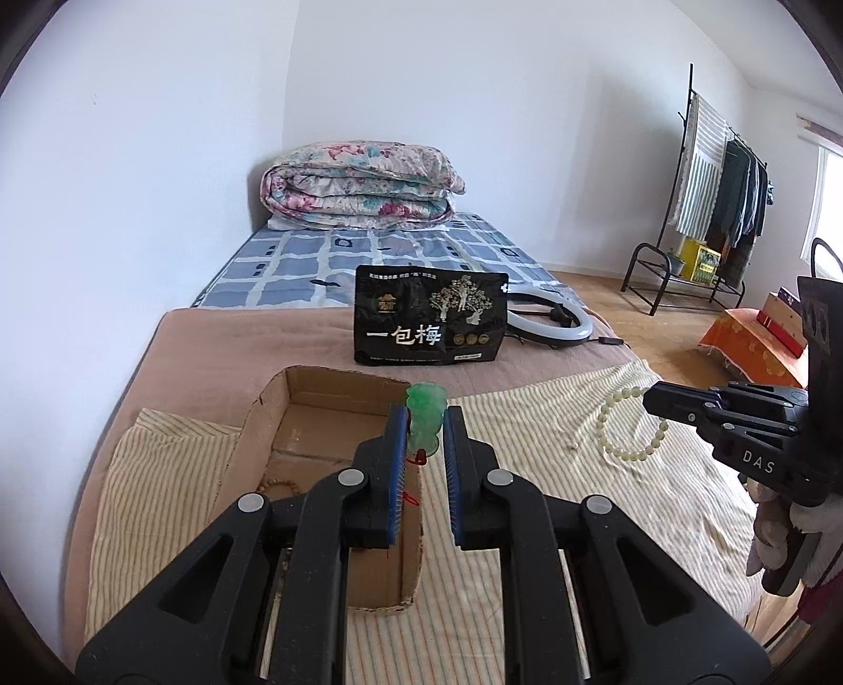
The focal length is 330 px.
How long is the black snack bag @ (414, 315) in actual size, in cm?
23.2 cm.
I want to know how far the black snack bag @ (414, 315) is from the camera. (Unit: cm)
47.6 cm.
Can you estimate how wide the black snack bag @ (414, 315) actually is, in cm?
14.6 cm.
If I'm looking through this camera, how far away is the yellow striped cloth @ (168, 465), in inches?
10.5 in.
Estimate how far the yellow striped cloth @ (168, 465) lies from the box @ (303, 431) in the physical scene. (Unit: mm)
181 mm.
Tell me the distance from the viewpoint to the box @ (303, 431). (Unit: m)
0.356 m.
